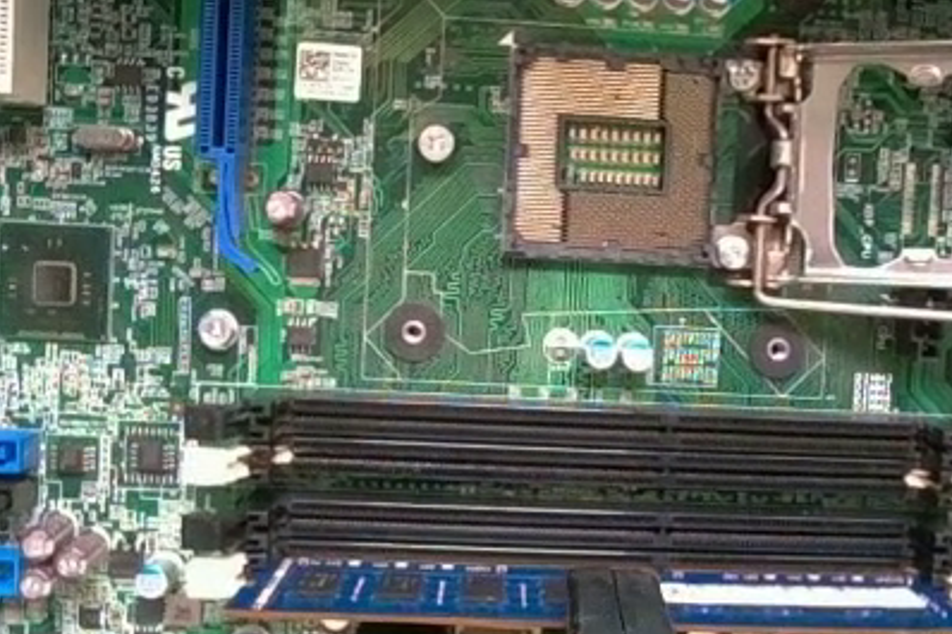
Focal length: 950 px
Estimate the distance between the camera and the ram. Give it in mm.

176

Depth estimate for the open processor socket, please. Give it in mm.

192

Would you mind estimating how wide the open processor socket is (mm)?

41

